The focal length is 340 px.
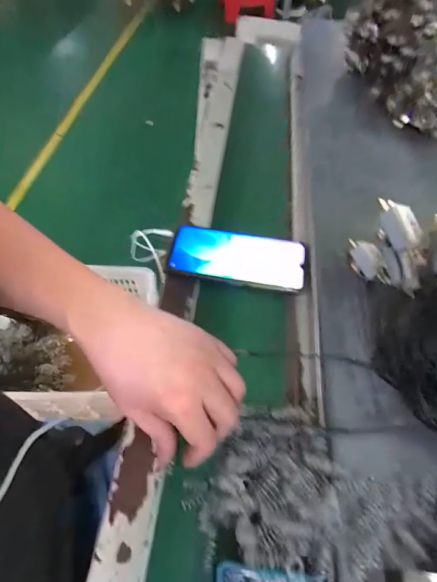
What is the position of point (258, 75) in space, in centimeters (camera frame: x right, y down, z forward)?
(9.6, -51.4, 82.4)

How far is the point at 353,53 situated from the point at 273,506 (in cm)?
73.3

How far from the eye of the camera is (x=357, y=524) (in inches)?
9.27

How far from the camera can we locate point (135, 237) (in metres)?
0.451

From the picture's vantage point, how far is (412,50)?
0.534 m

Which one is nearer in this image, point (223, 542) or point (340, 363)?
point (223, 542)

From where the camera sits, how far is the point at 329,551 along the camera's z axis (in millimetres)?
231

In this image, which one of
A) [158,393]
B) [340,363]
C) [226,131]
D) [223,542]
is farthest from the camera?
[226,131]

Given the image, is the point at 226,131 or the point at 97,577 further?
the point at 226,131

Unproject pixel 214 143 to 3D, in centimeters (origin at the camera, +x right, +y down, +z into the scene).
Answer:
(-0.9, -35.2, 82.0)

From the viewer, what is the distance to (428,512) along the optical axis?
24.0 centimetres

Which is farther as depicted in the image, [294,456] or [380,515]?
[294,456]

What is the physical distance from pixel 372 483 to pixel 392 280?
168 mm

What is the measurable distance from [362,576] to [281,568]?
51 millimetres

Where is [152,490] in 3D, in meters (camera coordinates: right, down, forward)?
(-0.053, 0.160, 0.277)

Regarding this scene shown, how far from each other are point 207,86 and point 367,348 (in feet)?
2.048

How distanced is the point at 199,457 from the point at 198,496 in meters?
0.045

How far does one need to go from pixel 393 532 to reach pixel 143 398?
19.1 centimetres

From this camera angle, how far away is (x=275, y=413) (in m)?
0.295

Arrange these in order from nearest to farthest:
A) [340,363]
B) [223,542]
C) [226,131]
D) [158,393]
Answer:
[158,393], [223,542], [340,363], [226,131]

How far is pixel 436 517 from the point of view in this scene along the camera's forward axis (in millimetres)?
238

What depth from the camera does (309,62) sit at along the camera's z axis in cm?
68.2

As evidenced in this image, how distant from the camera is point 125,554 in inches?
9.99
